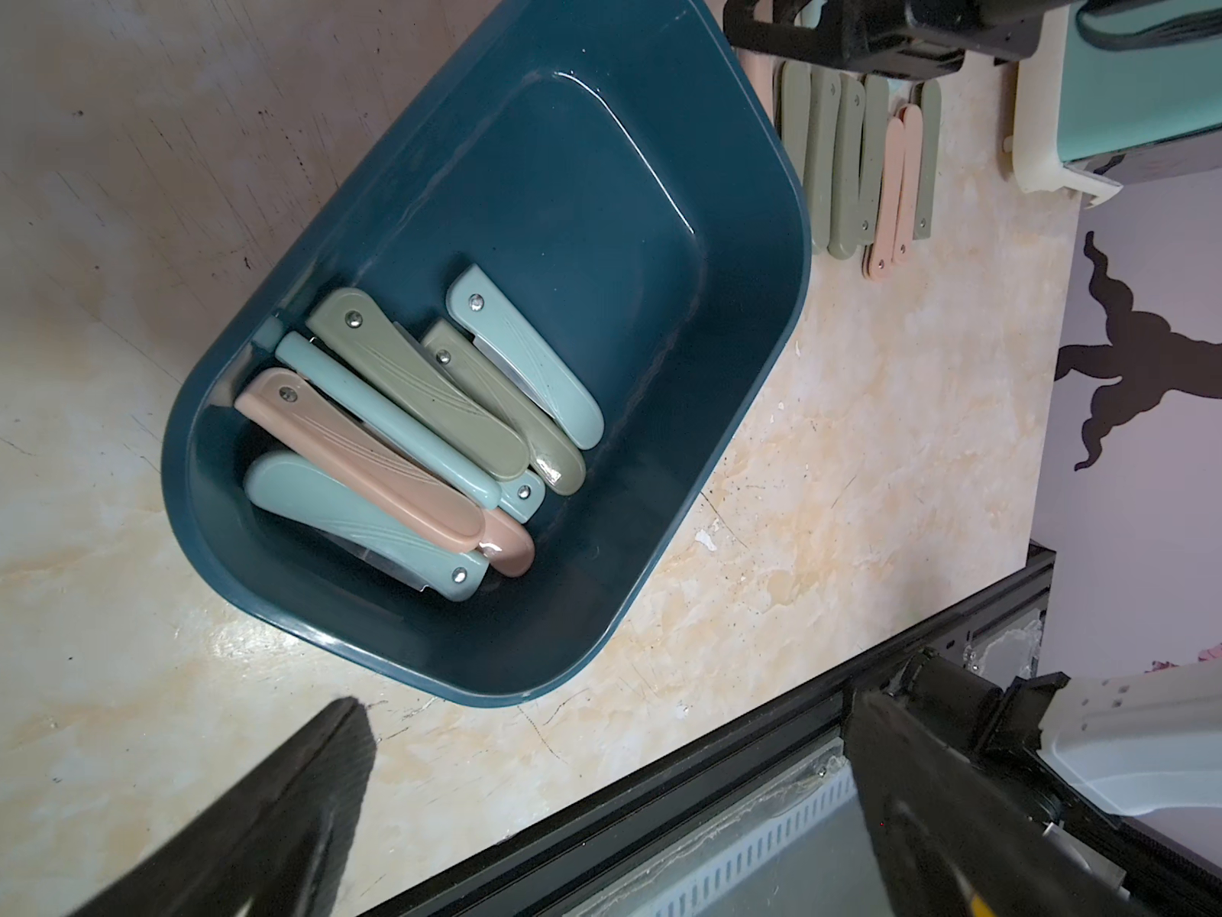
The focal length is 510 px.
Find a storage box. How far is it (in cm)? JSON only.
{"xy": [580, 159], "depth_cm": 23.5}
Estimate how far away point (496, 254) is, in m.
0.223
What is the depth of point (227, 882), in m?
0.068
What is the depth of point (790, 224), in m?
0.231
